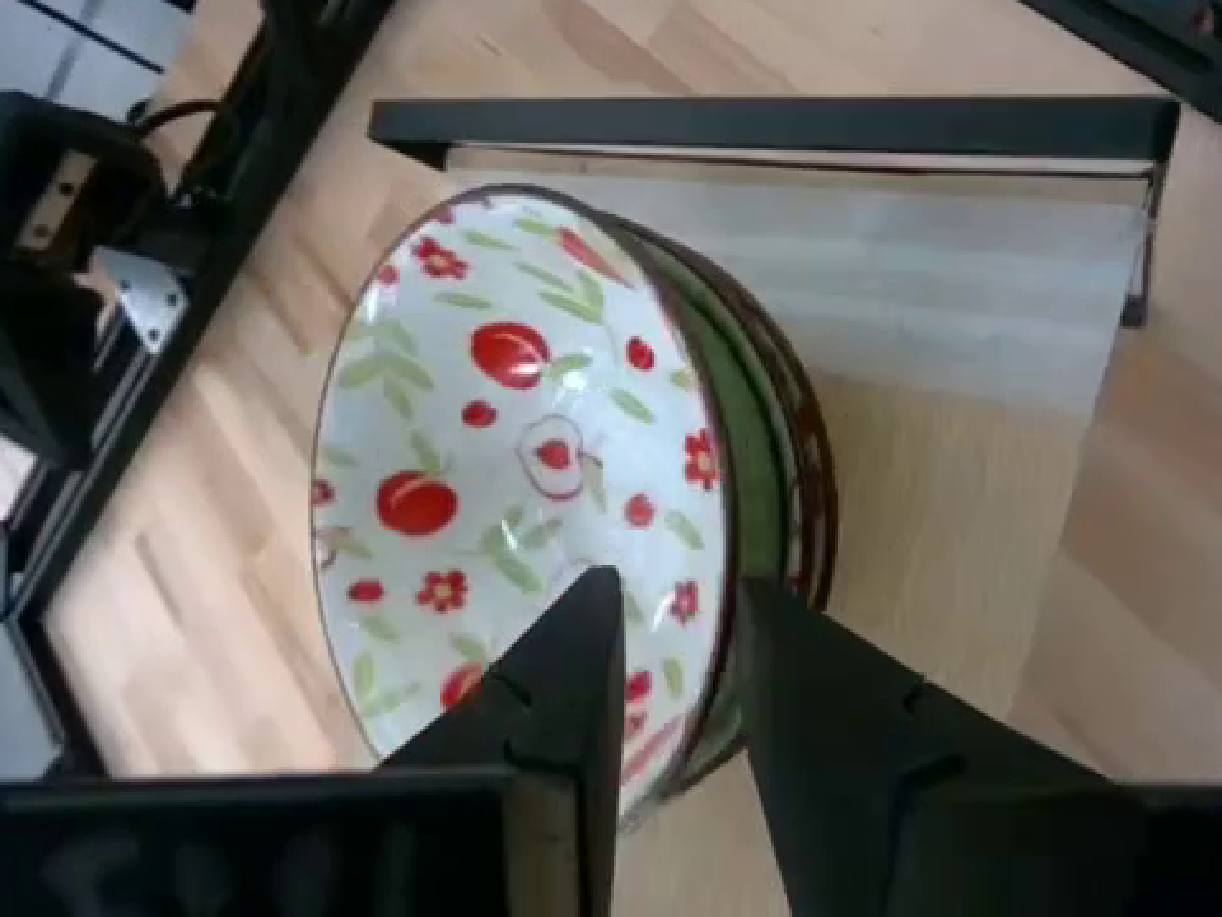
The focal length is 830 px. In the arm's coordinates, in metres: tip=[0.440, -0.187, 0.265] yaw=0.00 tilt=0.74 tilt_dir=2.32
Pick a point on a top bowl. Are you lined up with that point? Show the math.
Top bowl: at (454, 459)
Spot straight below the gripper: (886, 609)
Gap right in the image ≈ -0.088 m
Gap up in the image ≈ 0.037 m
Image right, in the arm's axes = (cos(yaw), sin(yaw)) = (cos(0.00), sin(0.00)) = (1.000, 0.000)
Image up, in the arm's axes = (-sin(yaw), cos(yaw)) = (0.000, 1.000)
Move = gap right * image right + gap up * image up = -0.088 * (1.000, 0.000) + 0.037 * (0.000, 1.000) = (-0.088, 0.037) m
Goal = tip + move = (0.440, -0.187) + (-0.088, 0.037) = (0.352, -0.150) m
Length of the move = sqrt((-0.088)^2 + 0.037^2) = 0.095 m
Lined up (within 0.02 m)? 0.095 >= 0.02, so no
